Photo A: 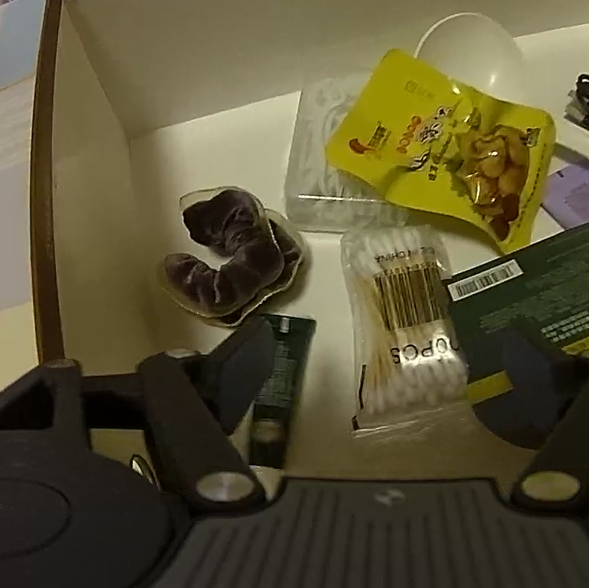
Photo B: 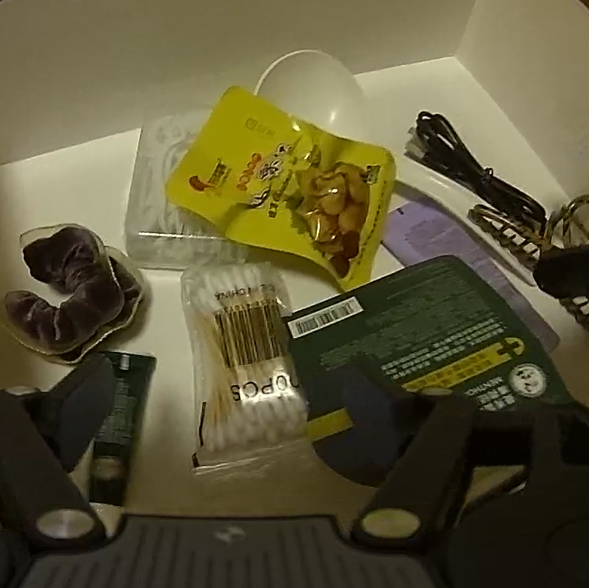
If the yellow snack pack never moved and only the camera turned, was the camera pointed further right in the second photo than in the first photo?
yes
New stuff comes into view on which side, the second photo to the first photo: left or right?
left
